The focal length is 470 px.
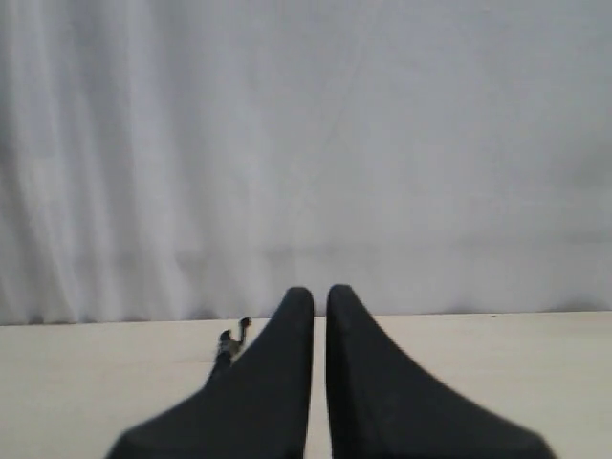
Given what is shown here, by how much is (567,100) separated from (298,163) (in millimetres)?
209

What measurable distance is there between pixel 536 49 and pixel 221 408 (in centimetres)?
36.1

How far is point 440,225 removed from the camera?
0.40 m

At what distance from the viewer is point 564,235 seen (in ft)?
1.31

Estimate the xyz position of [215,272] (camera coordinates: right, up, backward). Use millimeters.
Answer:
(-77, -53, -405)

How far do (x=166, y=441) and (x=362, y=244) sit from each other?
0.36 metres

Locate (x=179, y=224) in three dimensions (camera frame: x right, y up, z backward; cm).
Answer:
(-11.1, -1.2, -41.8)

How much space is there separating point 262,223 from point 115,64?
17.6 cm

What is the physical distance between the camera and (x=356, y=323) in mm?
93

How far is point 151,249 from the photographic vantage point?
407mm

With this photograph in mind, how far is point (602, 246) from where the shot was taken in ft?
1.30

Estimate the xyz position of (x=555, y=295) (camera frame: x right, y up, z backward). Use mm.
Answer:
(205, -70, -390)

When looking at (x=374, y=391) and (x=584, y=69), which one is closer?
(x=374, y=391)

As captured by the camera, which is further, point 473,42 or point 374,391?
point 473,42

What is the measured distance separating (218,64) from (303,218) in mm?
144

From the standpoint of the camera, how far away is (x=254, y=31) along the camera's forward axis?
0.37 m

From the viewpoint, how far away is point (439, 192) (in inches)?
15.53

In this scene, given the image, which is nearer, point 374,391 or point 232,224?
point 374,391

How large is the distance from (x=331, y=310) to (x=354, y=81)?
0.30 meters

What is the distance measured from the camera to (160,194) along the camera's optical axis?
1.337 ft

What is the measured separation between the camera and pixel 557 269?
0.39m
